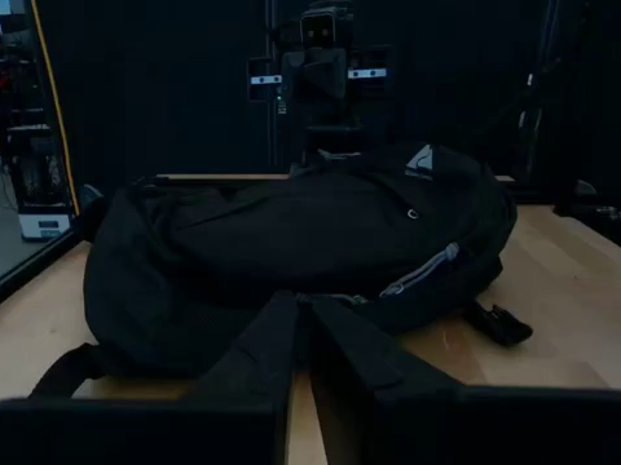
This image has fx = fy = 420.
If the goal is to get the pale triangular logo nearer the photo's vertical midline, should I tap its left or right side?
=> right
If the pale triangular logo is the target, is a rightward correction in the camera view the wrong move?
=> no
